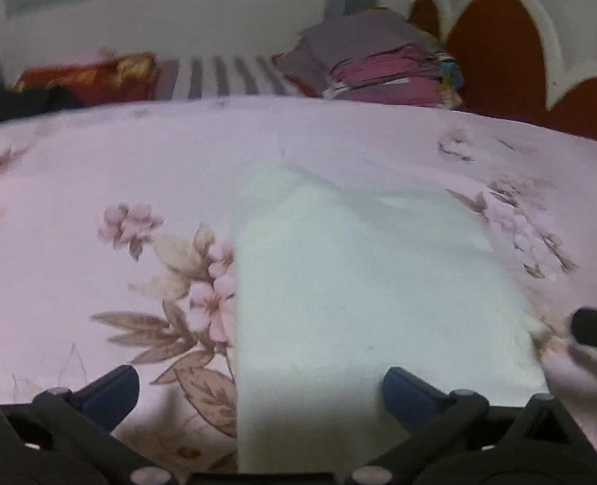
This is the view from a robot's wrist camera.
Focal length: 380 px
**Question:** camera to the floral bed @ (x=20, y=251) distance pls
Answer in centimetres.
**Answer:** 22.2

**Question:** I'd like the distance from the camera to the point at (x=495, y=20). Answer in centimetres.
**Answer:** 109.1

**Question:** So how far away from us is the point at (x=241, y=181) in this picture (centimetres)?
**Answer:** 31.5

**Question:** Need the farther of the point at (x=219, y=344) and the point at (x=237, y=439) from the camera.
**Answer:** point at (x=219, y=344)

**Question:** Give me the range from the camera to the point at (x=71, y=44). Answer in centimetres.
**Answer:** 135.4

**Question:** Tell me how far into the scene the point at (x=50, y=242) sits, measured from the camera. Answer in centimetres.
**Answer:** 23.2

